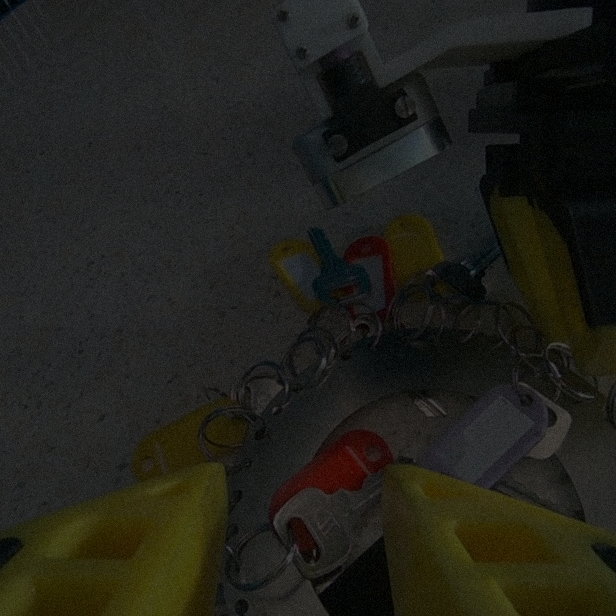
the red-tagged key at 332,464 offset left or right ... right by 10 mm
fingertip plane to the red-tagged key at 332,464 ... 61 mm
